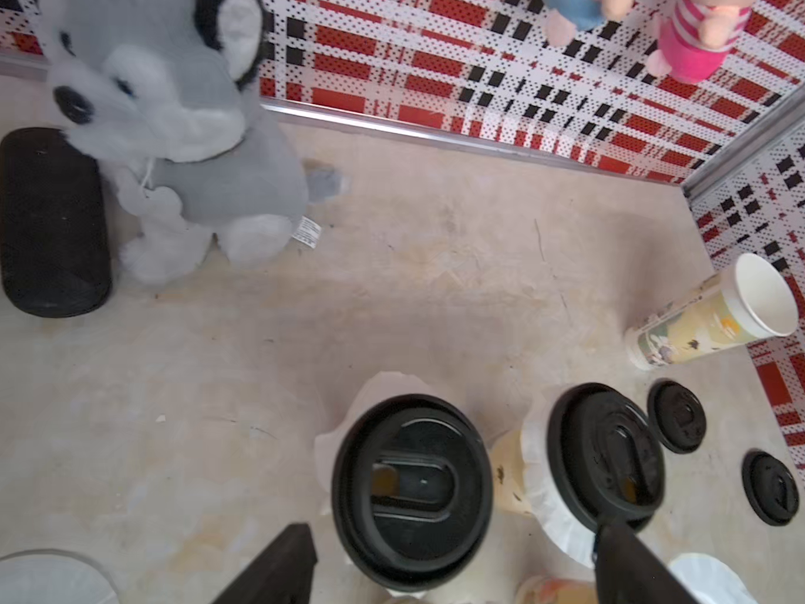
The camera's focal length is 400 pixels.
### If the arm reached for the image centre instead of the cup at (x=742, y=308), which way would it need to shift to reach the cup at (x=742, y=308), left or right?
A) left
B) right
B

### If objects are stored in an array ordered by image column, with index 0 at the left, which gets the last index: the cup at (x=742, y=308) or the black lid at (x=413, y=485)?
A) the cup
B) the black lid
A

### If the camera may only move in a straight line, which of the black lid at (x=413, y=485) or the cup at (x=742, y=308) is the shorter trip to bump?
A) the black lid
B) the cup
A

